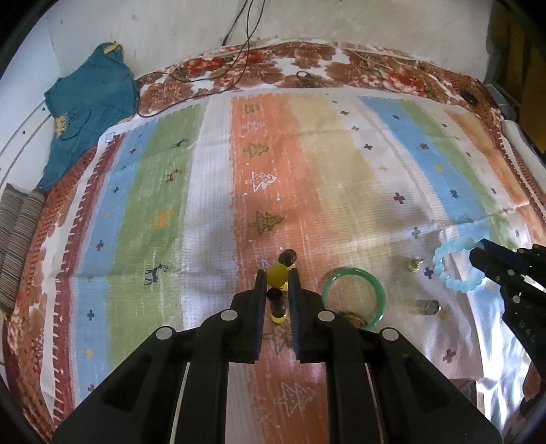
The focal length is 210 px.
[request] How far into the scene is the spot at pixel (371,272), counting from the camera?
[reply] 21.9 cm
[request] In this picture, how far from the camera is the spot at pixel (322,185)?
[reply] 28.2 cm
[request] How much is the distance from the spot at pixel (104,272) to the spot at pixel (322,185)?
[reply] 34.2 cm
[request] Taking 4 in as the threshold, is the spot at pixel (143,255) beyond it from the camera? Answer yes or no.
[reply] Yes
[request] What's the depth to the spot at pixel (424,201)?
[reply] 26.0 cm
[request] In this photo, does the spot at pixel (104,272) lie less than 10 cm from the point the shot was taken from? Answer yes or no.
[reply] No
